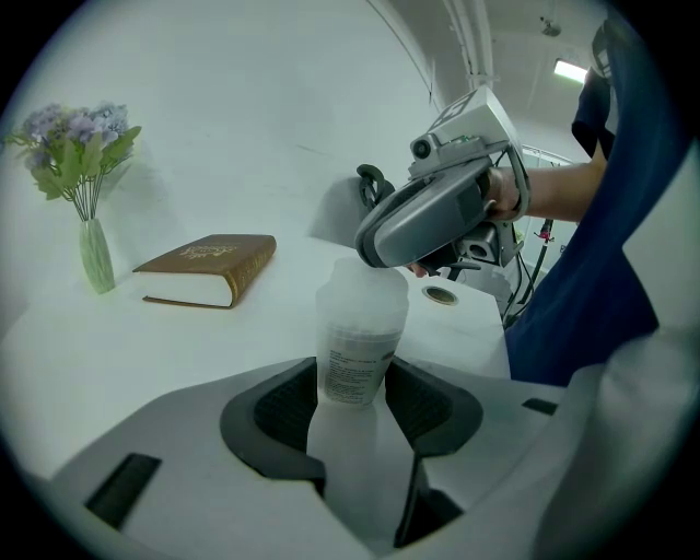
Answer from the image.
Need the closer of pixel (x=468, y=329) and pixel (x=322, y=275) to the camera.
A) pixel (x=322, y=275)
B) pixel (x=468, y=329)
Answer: B) pixel (x=468, y=329)
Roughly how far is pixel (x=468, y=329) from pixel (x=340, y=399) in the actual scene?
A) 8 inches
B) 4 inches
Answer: A) 8 inches
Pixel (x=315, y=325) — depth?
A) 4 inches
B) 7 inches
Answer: B) 7 inches
